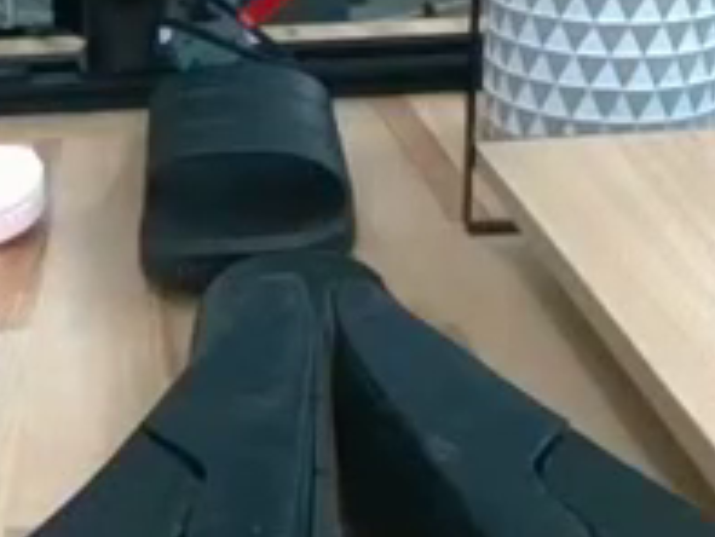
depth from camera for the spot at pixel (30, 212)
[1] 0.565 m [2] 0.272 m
[1] 0.565 m
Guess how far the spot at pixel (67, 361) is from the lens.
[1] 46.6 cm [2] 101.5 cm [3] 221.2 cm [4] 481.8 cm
[1] 46.6 cm
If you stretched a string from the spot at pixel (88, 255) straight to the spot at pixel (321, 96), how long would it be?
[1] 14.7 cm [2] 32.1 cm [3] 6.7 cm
[1] 14.7 cm
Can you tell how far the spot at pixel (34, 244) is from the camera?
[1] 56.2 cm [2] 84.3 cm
[1] 56.2 cm
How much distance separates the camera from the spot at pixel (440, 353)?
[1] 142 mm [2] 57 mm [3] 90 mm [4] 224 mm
[3] 90 mm
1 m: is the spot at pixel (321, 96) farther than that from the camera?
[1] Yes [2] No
[2] No
